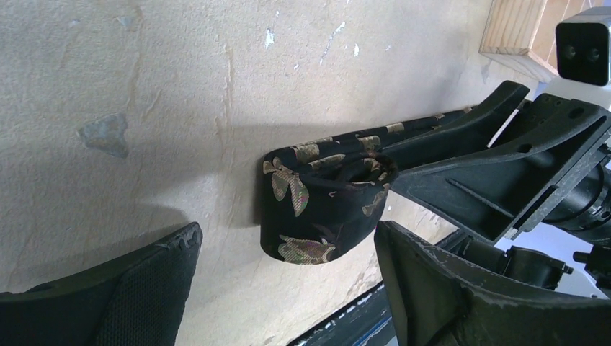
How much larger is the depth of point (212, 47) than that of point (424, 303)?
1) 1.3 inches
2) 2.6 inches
1
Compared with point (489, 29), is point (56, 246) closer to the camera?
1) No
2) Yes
2
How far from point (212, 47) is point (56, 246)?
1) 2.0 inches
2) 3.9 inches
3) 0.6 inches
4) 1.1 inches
2
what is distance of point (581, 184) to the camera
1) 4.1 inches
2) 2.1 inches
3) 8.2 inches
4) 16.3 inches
3
